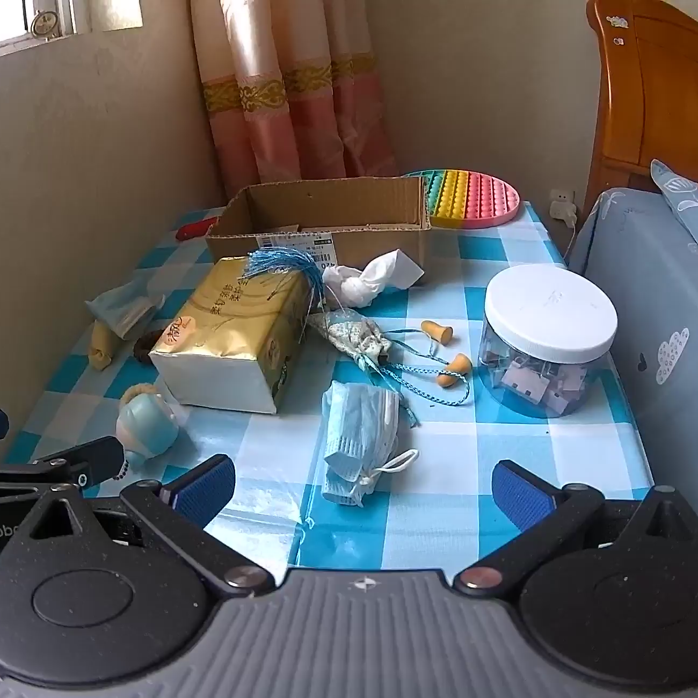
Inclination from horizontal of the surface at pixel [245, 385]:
88°
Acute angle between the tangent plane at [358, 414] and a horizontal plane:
32°
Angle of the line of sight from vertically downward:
47°
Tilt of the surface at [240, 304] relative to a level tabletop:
1°
